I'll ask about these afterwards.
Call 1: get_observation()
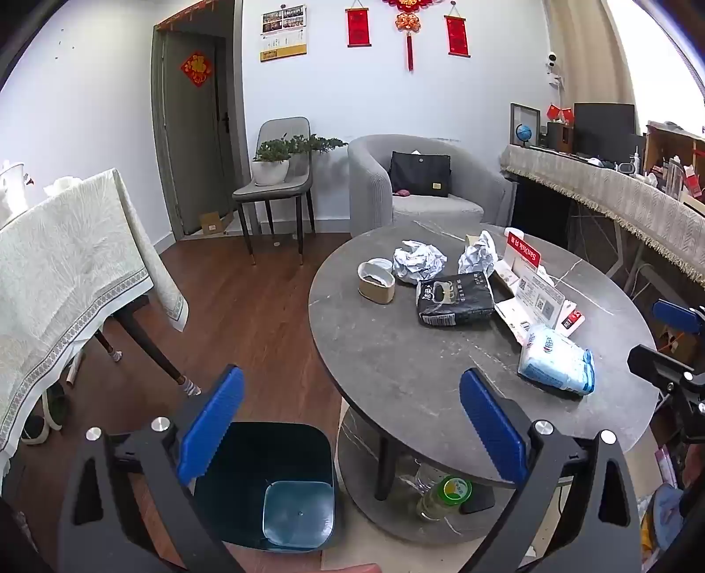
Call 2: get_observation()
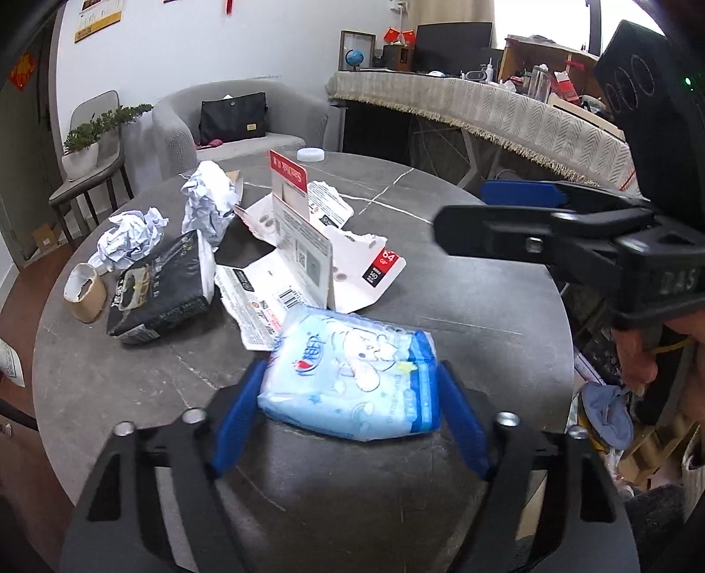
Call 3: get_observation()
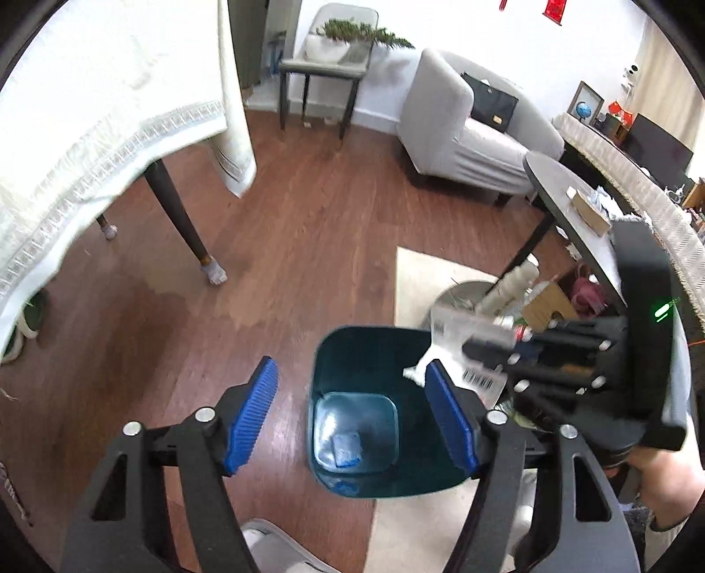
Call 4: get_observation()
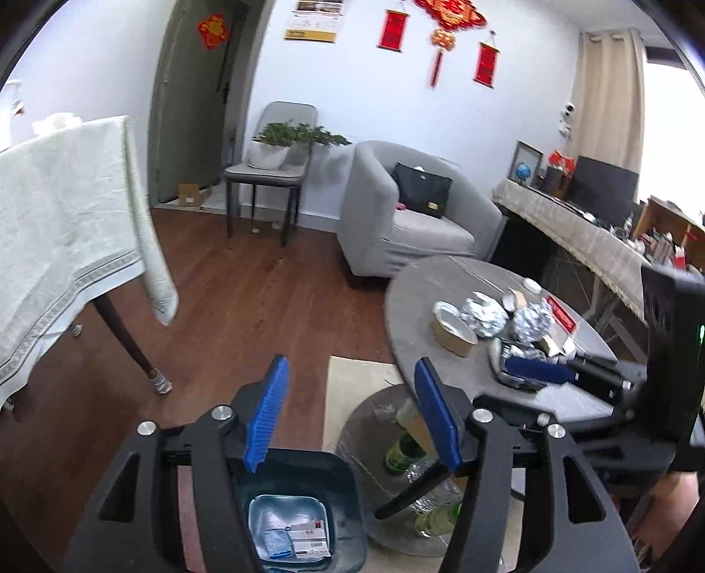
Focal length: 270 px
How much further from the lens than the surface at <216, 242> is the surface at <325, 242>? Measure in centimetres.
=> Roughly 23.6 centimeters farther from the camera.
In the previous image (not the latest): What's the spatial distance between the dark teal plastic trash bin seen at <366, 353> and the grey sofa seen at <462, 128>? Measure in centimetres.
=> Roughly 94.2 centimeters in a straight line.
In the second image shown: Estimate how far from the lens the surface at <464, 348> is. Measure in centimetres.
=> I'd estimate 14.1 centimeters.
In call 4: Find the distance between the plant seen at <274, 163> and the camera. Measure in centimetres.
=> 126.8 centimeters from the camera.
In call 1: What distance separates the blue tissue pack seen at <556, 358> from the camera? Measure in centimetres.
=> The depth is 16.5 centimeters.
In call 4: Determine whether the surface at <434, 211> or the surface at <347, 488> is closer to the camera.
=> It's the surface at <347, 488>.
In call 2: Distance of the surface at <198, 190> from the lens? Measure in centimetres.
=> Approximately 13.8 centimeters.
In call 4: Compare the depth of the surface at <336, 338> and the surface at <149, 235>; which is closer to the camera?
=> The closer one is the surface at <149, 235>.
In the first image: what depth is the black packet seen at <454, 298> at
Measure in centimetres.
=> The camera is 24.1 centimeters from the black packet seen at <454, 298>.
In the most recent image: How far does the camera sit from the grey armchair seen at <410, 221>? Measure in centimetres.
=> Depth: 117.5 centimeters.
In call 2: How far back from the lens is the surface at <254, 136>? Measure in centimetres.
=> I'd say 105.6 centimeters.
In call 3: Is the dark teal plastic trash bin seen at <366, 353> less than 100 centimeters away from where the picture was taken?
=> Yes
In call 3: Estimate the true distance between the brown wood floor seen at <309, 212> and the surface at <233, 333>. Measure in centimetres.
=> Best guess: 50.5 centimeters.
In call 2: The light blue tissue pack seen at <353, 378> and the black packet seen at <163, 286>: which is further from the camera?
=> My answer is the black packet.
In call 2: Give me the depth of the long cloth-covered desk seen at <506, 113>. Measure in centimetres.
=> I'd estimate 56.6 centimeters.
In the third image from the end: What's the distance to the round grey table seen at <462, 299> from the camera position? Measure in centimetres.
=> That's 16.8 centimeters.
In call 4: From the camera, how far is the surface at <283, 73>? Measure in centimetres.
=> Somewhere near 123.8 centimeters.
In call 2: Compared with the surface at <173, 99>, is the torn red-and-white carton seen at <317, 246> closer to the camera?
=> Yes
